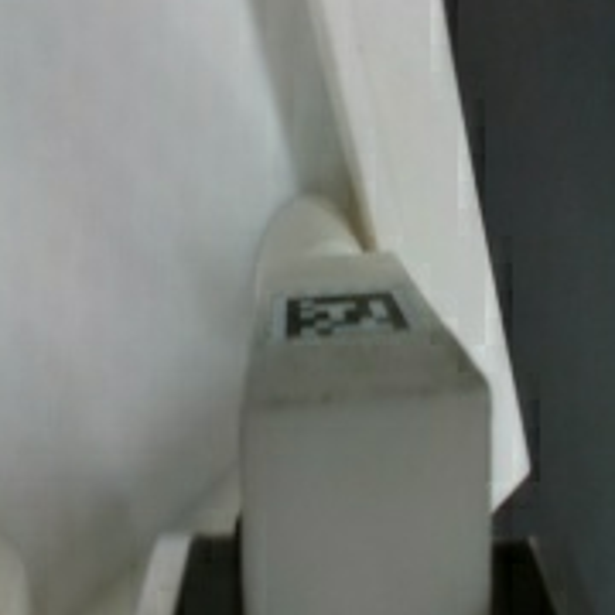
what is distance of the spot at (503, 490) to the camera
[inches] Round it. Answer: 6 inches
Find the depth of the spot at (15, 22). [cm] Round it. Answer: 14 centimetres
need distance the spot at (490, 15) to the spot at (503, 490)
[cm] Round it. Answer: 8 centimetres
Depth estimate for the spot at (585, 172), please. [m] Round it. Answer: 0.18 metres
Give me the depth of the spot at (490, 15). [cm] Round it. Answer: 16 centimetres
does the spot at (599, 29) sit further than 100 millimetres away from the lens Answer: yes
